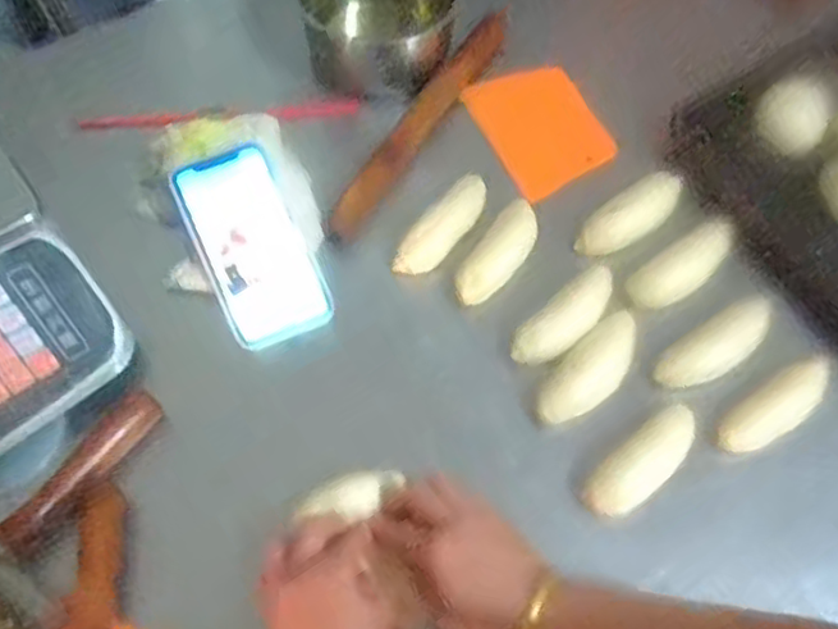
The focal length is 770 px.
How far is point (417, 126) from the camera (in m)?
0.630
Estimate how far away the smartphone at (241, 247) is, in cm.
58.3
